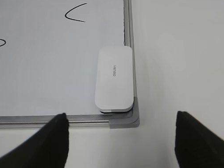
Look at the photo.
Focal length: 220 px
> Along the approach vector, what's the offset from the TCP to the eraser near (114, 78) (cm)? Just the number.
22.3
